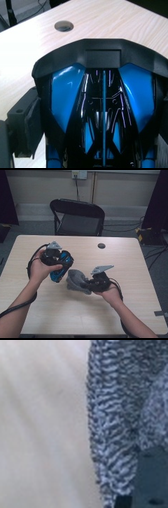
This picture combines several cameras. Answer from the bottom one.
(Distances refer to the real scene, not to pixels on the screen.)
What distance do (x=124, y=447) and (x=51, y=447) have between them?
0.147m

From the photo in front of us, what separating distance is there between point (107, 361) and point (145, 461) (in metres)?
0.041

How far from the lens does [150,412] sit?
9.9cm

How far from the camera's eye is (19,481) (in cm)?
23.7

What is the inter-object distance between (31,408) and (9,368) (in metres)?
0.058

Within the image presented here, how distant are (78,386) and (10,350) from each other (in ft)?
0.291

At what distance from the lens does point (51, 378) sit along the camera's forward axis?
0.950ft

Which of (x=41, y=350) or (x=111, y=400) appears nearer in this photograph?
(x=111, y=400)

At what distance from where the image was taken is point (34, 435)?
25.7 centimetres

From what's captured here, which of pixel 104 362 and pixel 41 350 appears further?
pixel 41 350

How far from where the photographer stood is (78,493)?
0.703ft

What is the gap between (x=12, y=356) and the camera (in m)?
0.327

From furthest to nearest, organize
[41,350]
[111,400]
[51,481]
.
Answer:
[41,350]
[51,481]
[111,400]

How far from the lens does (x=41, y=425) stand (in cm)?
26.1

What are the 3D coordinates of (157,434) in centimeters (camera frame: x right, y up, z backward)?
(1.9, -0.3, -9.5)

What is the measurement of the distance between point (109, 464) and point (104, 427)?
1.2 centimetres

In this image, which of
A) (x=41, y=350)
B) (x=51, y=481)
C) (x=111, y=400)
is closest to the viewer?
(x=111, y=400)

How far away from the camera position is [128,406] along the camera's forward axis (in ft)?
0.357

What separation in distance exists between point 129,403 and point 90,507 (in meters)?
0.109

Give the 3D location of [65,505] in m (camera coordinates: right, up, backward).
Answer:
(-0.010, -0.046, -0.212)

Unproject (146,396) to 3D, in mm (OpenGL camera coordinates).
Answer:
(19, 8, -108)

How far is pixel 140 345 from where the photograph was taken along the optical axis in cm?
12.1
